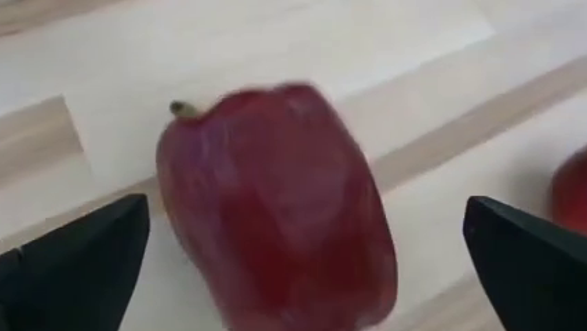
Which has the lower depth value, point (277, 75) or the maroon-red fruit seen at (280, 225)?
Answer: The maroon-red fruit seen at (280, 225).
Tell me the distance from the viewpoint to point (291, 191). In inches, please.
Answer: 4.9 in.
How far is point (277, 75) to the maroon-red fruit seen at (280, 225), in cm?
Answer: 8.8 cm.
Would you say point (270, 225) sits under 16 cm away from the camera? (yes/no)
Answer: Yes.
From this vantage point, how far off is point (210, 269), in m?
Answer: 0.131 m.
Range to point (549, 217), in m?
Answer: 0.201 m.
